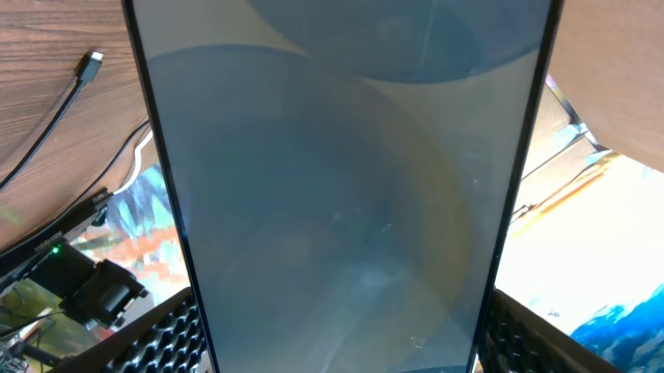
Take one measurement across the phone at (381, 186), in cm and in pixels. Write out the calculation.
True span ≈ 7.6 cm
Edges: (167, 186), (517, 186)
Span in pixels = 517 − 167 = 350 px
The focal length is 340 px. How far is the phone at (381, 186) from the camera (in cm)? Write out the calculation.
Depth = focal length × true span ÷ span in pixels = 340 × 7.6 ÷ 350 = 7.4 cm
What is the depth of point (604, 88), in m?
0.617
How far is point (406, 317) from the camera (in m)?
0.089
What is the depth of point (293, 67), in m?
0.065
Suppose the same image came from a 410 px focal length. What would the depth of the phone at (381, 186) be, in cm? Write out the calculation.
Depth = focal length × true span ÷ span in pixels = 410 × 7.6 ÷ 350 = 8.9 cm
